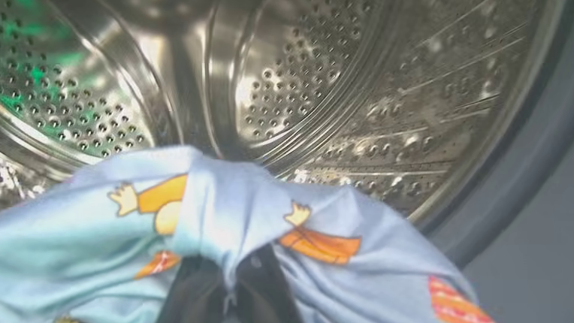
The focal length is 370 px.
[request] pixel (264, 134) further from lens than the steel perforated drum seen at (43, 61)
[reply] Yes
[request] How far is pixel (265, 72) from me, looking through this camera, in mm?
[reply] About 432 millimeters
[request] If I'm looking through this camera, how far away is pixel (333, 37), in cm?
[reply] About 43.0 centimeters
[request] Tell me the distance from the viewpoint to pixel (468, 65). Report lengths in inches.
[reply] About 13.1 inches
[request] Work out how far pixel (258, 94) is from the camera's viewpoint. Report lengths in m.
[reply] About 0.441 meters
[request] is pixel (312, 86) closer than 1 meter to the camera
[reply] Yes
